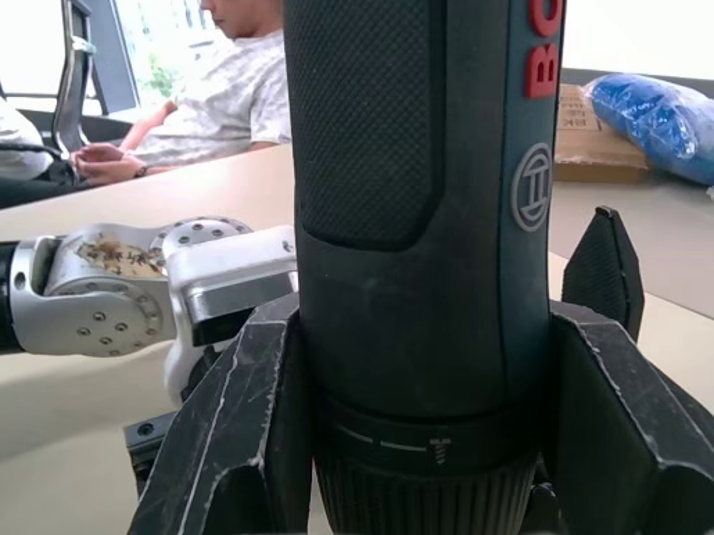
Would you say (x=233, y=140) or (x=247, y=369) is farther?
(x=233, y=140)

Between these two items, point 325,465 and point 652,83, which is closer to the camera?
point 325,465

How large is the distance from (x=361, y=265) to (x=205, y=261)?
13.9cm

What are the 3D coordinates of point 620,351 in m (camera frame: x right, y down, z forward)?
(0.034, 0.011, 0.069)

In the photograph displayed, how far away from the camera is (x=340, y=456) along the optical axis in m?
0.082

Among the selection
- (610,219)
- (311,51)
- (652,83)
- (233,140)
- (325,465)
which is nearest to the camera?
(311,51)

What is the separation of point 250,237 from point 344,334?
0.145 meters

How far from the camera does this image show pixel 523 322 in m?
0.072

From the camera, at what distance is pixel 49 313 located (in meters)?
0.271

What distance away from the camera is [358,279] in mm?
70

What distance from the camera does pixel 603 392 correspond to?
0.064m

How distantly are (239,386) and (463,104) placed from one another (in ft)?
0.141

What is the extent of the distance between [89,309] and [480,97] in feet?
0.852

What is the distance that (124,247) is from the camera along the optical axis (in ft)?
0.972

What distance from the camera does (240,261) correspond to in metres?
0.198

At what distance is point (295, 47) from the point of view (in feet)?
0.223

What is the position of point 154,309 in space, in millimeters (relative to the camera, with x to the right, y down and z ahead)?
(-102, 21, 281)

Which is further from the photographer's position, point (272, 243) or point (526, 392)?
point (272, 243)

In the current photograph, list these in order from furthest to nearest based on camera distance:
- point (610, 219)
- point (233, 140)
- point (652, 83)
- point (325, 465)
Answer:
point (233, 140)
point (652, 83)
point (610, 219)
point (325, 465)

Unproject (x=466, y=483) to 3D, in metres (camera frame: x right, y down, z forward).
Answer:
(0.015, 0.030, 0.076)

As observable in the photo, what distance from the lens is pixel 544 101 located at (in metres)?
0.065

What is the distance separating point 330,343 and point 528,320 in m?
0.027

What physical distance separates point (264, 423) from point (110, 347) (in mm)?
253
